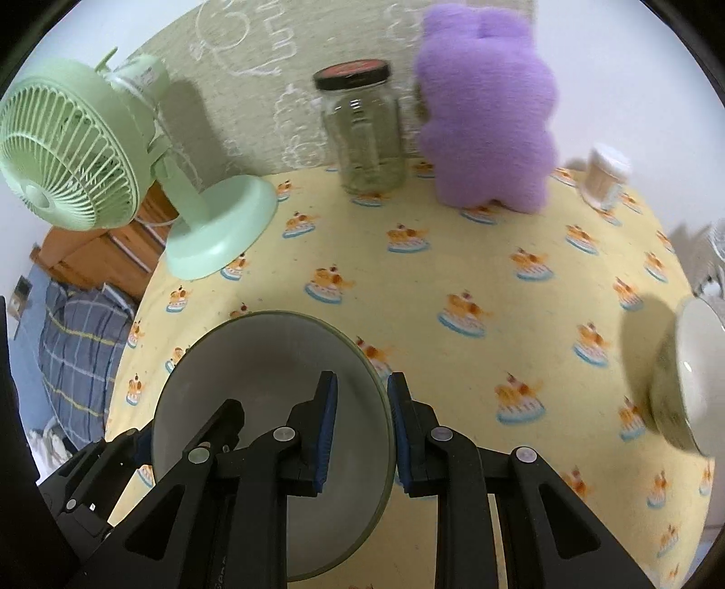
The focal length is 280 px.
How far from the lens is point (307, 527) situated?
97mm

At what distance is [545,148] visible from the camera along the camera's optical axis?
0.566 feet

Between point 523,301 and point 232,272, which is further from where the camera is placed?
point 232,272

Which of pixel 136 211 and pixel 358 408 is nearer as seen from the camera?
pixel 358 408

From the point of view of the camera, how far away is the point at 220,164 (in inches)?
13.28

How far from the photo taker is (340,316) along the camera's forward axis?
0.722ft

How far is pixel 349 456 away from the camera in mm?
117

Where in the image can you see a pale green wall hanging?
(253, 54)

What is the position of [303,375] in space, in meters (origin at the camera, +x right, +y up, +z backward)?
(-0.030, -0.034, -0.144)

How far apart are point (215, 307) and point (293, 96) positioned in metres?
0.257

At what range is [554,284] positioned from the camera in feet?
0.644

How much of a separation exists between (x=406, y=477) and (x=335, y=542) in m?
0.053

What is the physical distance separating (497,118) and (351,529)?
10.99 inches

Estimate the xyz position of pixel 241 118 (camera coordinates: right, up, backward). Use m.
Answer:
(-0.154, 0.248, -0.275)

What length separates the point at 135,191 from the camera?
155mm

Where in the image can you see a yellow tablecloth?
(453, 253)

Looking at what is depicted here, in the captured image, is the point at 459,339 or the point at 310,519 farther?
the point at 459,339

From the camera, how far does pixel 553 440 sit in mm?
143

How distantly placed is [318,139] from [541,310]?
12.53 inches
